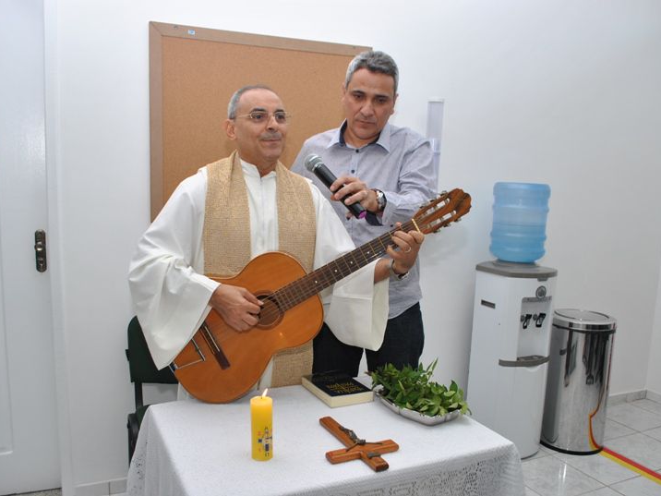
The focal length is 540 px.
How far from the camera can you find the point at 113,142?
244cm

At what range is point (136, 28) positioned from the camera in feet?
7.87

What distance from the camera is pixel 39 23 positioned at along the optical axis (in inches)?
97.2

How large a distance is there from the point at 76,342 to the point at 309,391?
51.6 inches

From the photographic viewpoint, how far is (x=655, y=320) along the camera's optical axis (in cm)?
423

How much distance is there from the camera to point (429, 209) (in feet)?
5.79

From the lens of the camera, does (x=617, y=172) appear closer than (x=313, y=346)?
No

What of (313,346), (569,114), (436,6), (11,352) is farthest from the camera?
(569,114)

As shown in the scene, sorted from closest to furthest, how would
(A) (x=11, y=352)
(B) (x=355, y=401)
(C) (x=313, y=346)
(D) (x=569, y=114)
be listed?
1. (B) (x=355, y=401)
2. (C) (x=313, y=346)
3. (A) (x=11, y=352)
4. (D) (x=569, y=114)

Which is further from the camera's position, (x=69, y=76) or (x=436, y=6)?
(x=436, y=6)

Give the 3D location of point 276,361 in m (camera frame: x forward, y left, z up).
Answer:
(1.87, 0.19, -0.39)

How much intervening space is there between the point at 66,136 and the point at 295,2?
126 cm

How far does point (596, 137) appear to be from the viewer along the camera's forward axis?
3.76 metres

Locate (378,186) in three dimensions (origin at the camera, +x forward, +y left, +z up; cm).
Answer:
(217, -19, 25)

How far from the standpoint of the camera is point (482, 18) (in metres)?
3.19

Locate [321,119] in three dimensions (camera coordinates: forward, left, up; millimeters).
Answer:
(2812, 46, 663)

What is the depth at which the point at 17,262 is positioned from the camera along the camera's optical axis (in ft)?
8.37

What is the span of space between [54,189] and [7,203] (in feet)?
1.07

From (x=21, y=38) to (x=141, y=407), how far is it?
69.0 inches

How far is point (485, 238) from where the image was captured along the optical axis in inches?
137

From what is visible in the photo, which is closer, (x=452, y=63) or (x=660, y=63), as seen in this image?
(x=452, y=63)

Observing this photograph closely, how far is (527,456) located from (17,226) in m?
3.03

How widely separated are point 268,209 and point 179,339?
534 mm
